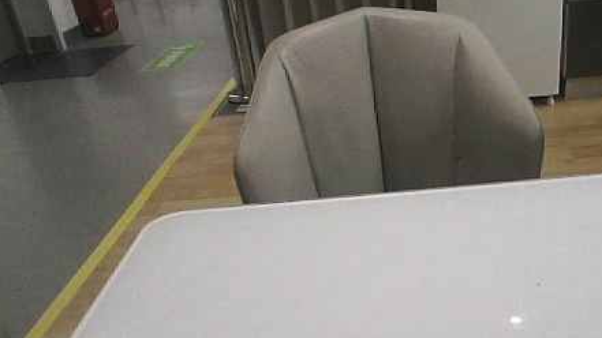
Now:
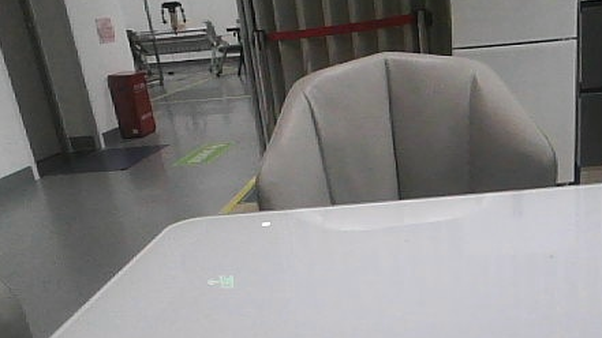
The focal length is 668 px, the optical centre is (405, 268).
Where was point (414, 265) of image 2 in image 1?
[400, 290]
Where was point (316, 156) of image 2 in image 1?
[295, 127]
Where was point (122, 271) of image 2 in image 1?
[103, 291]
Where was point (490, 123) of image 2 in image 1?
[476, 91]
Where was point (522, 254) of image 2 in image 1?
[508, 278]
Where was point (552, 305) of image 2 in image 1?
out of view
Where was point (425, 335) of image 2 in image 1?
out of view
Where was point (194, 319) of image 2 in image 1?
out of view
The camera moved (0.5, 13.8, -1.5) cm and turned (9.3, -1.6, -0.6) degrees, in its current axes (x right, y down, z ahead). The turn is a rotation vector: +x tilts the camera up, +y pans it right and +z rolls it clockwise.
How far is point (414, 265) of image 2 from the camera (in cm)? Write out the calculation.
In image 1: (400, 290)
Lens distortion: small
Corrected for the turn = (400, 290) rotated by (-9.3, 1.6, 0.6) degrees = (418, 400)
Shift in y = 400 - 265 = 135 px
Pixels from centre = 400 - 268 = 132 px
Depth = (focal length * move down - pixels from centre * move ahead) / shift = (668 * 13.8 - 132 * (-1.5)) / 135 = (9218.4 - (-198)) / 135 = 9416.4 / 135 = 69.8 cm
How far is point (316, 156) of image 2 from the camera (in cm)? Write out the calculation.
In image 1: (295, 127)
Lens distortion: small
Corrected for the turn = (295, 127) rotated by (-9.3, 1.6, 0.6) degrees = (317, 237)
Shift in y = 237 - 156 = 81 px
Pixels from centre = 237 - 268 = -31 px
Depth = (focal length * move down - pixels from centre * move ahead) / shift = (668 * 13.8 - (-31) * (-1.5)) / 81 = (9218.4 - 46.5) / 81 = 9171.9 / 81 = 113.2 cm
